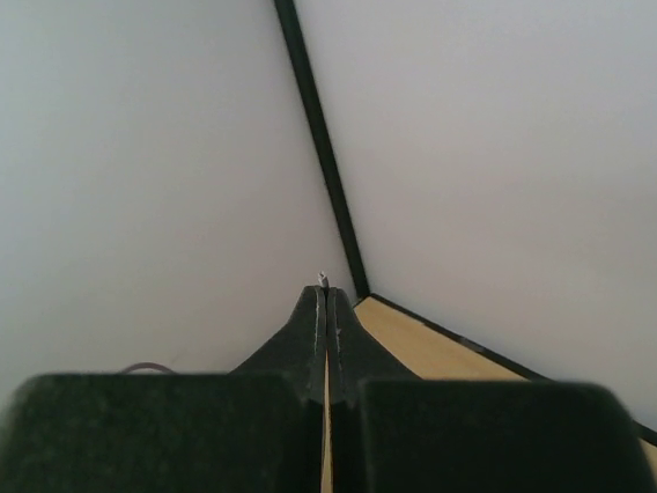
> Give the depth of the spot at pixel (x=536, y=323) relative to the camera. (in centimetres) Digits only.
78.3
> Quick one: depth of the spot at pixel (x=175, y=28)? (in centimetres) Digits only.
73.1
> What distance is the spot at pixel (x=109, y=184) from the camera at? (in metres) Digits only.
0.742
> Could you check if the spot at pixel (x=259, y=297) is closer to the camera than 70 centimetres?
No
